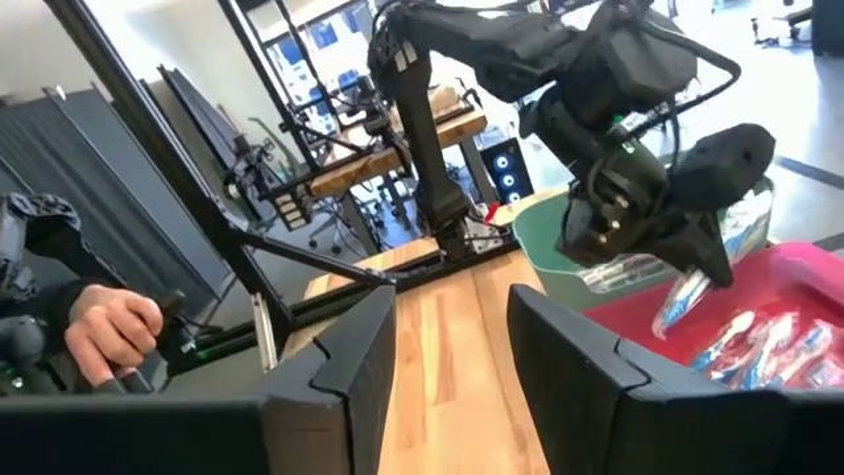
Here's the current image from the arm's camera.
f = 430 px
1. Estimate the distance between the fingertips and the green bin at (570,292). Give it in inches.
roughly 16.3 in
